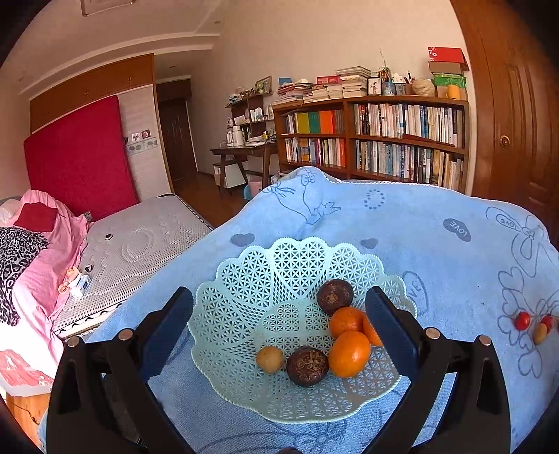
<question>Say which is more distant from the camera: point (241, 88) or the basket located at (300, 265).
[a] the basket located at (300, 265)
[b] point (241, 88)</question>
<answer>[b] point (241, 88)</answer>
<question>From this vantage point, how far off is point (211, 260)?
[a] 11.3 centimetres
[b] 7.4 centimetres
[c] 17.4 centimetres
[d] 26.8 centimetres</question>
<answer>[d] 26.8 centimetres</answer>
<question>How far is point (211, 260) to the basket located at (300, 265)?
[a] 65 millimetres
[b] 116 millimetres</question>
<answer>[b] 116 millimetres</answer>
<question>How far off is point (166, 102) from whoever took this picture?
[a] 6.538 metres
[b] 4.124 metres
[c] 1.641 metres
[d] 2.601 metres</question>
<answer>[b] 4.124 metres</answer>
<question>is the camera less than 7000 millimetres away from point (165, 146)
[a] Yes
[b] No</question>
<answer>[a] Yes</answer>
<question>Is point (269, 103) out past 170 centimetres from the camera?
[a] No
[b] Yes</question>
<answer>[b] Yes</answer>
